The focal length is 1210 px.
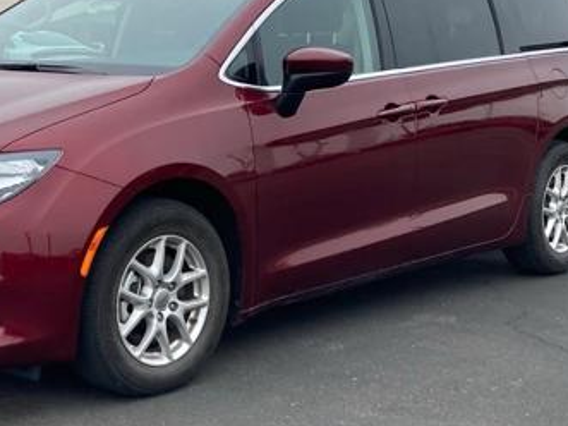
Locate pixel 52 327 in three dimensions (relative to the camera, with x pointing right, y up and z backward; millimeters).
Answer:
(-791, -391, -4116)

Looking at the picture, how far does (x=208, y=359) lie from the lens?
16.3 ft

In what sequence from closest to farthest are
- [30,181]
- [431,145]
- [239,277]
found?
1. [30,181]
2. [239,277]
3. [431,145]

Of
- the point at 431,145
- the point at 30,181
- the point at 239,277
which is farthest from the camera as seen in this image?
the point at 431,145

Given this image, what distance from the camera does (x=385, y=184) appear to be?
543 cm

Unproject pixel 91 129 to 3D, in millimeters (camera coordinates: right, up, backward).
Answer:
(-678, 293, -4242)

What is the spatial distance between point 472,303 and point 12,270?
2.87 meters

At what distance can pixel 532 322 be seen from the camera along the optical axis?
5.86m

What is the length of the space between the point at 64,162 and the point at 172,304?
0.74 meters

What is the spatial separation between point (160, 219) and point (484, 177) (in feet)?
7.36

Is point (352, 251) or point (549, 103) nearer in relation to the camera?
point (352, 251)

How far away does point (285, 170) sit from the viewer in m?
4.89

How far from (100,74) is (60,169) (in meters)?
0.75

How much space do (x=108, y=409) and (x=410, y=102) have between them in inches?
81.8

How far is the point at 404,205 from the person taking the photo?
5566 millimetres

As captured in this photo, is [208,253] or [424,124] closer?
[208,253]

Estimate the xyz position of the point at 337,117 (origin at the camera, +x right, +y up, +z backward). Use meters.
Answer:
(0.22, 0.40, -5.14)

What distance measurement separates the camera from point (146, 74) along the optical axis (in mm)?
4678

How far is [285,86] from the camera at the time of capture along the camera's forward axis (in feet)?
16.0

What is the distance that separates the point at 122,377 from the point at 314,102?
57.2 inches

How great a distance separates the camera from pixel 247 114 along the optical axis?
4772 millimetres

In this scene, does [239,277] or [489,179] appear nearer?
[239,277]

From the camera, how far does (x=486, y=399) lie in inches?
184
